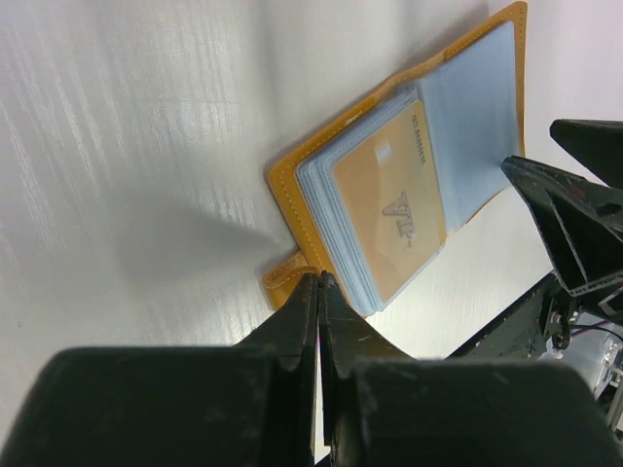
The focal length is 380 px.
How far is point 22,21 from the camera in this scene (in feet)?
0.28

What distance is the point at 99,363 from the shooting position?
1.32 inches

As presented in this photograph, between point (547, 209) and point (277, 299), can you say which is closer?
point (277, 299)

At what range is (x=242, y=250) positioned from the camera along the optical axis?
0.14 meters

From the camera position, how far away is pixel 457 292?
0.890ft

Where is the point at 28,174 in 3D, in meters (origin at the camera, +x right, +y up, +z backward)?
(-0.074, 0.015, -0.096)

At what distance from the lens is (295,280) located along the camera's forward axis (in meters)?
0.16

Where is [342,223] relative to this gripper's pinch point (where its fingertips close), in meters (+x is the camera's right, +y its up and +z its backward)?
(0.010, 0.024, -0.008)

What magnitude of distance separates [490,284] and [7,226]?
305 mm

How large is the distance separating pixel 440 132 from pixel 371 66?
4.8cm

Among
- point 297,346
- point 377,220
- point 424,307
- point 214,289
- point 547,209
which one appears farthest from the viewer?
point 424,307

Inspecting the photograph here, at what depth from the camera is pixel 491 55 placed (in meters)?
0.18

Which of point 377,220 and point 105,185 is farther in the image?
point 377,220

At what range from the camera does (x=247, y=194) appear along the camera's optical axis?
139 millimetres

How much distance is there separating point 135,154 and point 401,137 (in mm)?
106

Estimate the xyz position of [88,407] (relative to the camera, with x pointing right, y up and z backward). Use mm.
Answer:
(-19, -14, -31)

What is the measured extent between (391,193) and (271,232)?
0.191ft

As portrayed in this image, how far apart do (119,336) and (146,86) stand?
0.08 m

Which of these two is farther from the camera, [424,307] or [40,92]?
[424,307]

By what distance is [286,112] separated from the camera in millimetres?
138

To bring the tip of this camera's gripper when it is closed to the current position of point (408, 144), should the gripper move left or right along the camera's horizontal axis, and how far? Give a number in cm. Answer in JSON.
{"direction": "right", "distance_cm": 4.0}

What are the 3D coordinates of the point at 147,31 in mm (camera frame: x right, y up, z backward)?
(-46, 55, -103)

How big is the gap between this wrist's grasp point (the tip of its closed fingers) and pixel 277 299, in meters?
0.02

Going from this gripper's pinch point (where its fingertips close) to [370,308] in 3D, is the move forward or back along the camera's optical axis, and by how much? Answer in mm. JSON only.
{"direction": "forward", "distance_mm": 37}

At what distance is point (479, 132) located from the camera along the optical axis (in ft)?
0.65

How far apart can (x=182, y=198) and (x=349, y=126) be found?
7.1cm

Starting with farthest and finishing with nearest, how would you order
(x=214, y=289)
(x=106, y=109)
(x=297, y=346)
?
(x=214, y=289) > (x=106, y=109) > (x=297, y=346)
